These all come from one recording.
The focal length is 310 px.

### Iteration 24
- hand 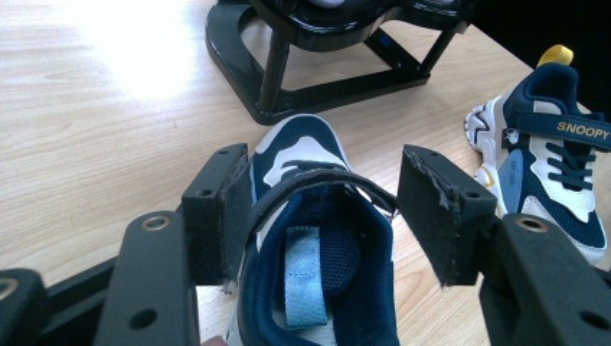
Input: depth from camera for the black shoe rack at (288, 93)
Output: 12.7 inches
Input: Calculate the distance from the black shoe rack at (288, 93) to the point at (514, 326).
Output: 11.4 inches
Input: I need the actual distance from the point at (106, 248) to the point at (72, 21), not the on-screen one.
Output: 10.3 inches
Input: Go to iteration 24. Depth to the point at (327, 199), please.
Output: 7.1 inches

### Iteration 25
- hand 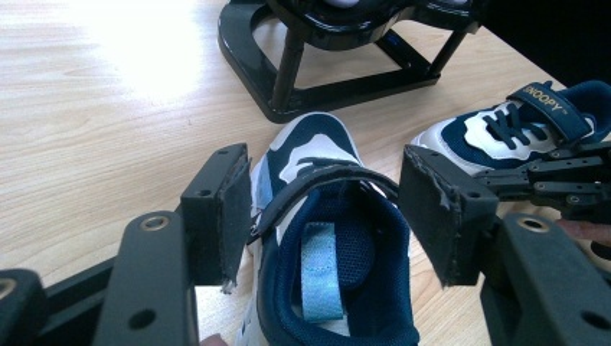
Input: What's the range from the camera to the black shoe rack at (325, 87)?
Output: 13.4 inches

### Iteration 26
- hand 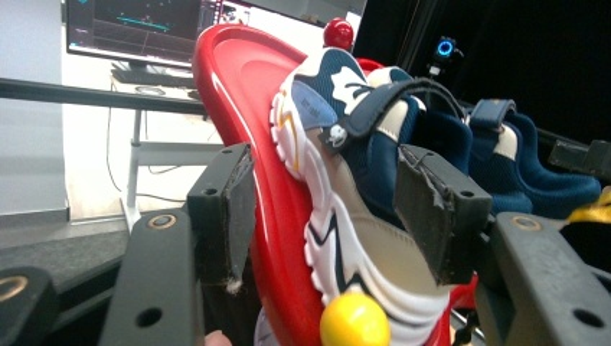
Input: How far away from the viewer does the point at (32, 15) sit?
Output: 42.7 inches
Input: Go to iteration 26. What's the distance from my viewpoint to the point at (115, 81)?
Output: 47.8 inches
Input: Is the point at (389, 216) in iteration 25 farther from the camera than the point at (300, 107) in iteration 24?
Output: no
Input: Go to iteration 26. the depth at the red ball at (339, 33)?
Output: 12.4 inches
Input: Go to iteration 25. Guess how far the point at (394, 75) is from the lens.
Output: 15.5 inches
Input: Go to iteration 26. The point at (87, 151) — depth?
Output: 66.5 inches
